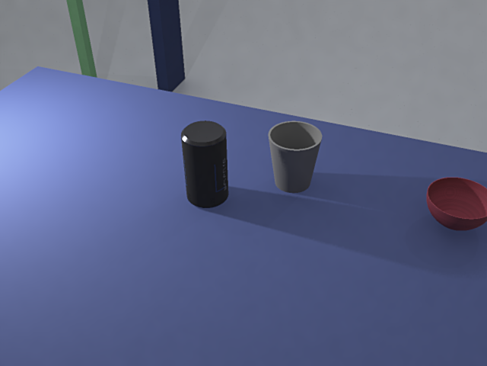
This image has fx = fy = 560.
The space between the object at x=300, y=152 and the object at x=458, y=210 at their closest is 6.7 inches.
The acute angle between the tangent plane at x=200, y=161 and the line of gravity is 0 degrees.
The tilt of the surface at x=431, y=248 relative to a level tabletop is 0 degrees.
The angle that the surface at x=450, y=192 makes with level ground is 60 degrees.
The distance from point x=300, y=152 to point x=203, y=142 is 5.7 inches.
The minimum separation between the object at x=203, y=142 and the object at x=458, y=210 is 11.6 inches.
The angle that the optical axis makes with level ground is 38 degrees.
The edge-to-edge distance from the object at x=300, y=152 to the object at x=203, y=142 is 2.6 inches.
